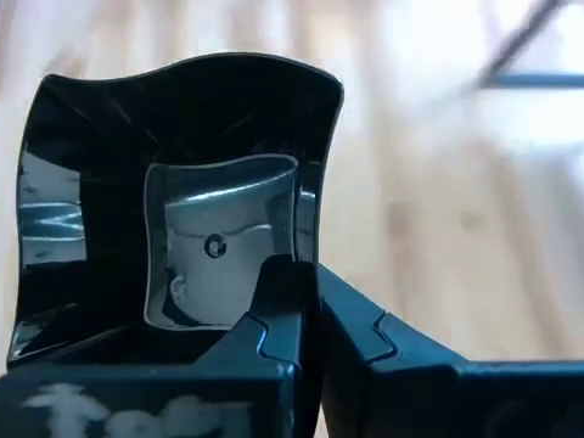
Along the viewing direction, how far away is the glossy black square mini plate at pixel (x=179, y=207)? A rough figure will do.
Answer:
around 137 mm
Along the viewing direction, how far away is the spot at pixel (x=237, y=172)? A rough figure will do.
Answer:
around 134 mm
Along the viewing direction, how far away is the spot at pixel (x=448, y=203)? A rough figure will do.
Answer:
around 354 mm
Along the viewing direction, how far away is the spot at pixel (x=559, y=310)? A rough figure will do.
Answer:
around 331 mm
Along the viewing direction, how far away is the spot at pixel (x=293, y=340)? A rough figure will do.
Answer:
around 65 mm
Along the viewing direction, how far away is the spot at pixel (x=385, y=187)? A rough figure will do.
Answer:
around 352 mm
